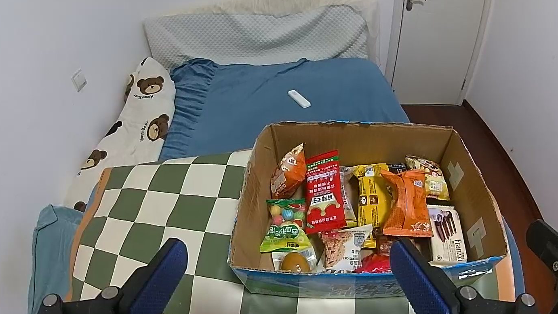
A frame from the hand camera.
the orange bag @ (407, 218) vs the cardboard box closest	the orange bag
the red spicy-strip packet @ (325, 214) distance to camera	13.6 in
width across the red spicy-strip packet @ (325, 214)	2.1 in
